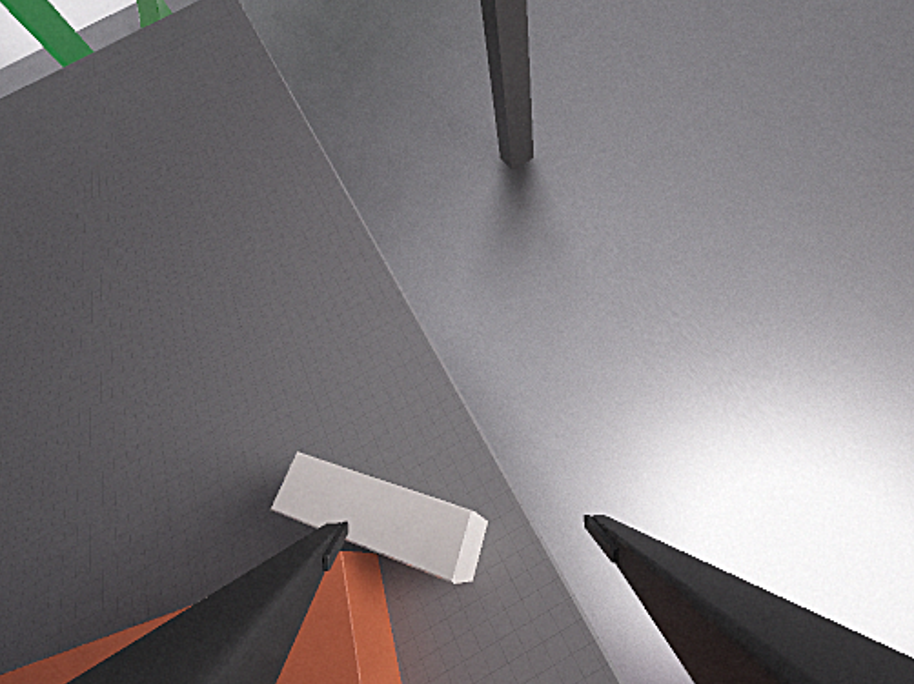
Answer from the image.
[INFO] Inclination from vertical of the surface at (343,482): 90°
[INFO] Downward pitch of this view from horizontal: 60°
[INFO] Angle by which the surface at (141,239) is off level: 0°
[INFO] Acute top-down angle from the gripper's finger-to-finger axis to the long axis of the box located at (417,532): 20°
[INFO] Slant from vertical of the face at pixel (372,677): 0°
